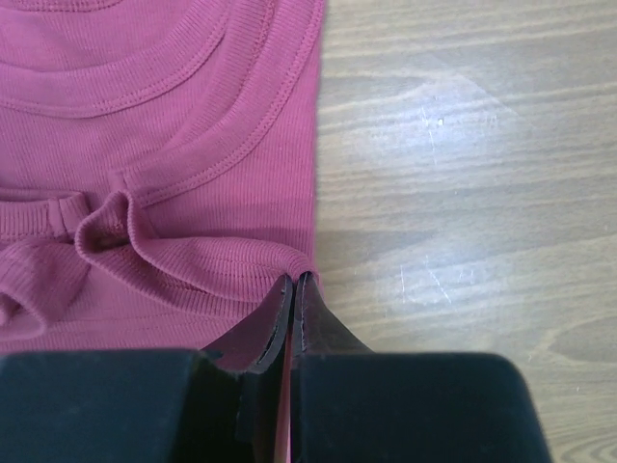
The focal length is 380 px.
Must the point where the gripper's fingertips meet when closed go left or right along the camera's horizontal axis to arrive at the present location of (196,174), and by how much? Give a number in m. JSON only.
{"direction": "left", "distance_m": 0.048}

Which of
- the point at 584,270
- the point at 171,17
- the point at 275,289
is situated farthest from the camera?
the point at 584,270

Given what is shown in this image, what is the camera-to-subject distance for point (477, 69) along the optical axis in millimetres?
173

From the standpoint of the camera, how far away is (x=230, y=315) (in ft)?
0.566

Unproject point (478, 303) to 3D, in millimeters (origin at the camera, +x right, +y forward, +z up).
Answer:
(87, 195, -36)

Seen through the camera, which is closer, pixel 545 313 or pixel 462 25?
pixel 462 25

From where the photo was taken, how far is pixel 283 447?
0.080 metres

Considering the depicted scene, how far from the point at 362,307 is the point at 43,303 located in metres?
0.142

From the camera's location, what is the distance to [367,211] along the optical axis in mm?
188

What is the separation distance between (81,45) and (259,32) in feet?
0.267

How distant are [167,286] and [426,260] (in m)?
0.125

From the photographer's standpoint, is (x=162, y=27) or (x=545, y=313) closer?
(x=162, y=27)

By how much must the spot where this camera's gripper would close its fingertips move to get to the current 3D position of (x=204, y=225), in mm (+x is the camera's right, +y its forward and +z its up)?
(-45, 32, 23)

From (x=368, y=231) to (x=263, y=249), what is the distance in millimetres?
57

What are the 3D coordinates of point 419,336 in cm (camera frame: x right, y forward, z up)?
(5.7, 20.0, -5.4)

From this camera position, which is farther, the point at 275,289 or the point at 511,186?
the point at 511,186

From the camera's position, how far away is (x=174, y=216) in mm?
181

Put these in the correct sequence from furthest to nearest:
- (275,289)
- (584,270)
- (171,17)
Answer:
(584,270), (171,17), (275,289)

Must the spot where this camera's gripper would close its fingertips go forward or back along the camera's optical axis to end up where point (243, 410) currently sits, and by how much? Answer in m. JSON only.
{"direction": "back", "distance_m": 0.098}

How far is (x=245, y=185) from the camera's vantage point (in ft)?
0.588

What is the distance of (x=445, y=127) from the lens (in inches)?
7.04

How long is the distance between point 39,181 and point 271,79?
0.123 m

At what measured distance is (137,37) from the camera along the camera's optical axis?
169mm

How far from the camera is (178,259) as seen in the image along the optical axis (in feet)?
0.534

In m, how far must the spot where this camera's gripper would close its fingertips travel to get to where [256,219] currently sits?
0.045

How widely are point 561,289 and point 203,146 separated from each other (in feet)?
0.625

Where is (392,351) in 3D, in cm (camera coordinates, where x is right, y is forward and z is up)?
(4.4, 20.3, -6.3)
